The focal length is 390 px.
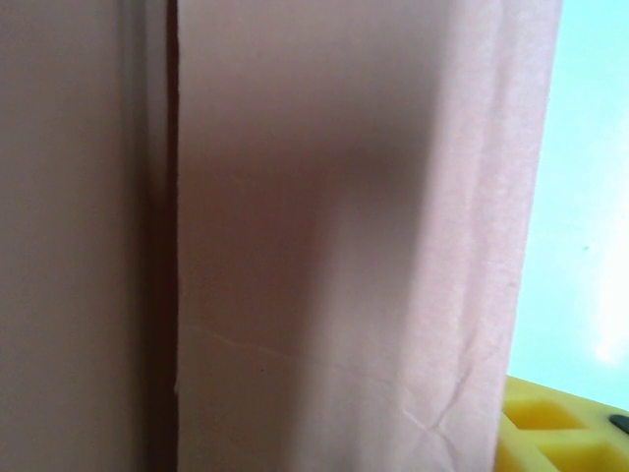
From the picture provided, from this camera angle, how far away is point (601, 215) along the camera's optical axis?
0.423 ft

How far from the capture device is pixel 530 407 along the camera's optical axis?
7.1cm

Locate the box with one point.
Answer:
(344,247)

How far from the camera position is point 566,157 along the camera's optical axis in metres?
0.13

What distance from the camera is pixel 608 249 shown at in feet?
0.43

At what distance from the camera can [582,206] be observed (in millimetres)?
130

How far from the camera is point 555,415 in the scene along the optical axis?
0.220ft

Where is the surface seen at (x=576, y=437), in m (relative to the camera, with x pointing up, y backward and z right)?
(-0.031, -0.058, 0.040)

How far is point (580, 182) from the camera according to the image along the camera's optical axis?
129 mm

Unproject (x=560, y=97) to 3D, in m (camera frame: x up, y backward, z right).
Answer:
(0.045, -0.126, 0.081)

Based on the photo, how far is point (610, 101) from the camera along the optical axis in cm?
12.4

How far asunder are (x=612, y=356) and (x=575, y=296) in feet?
0.08
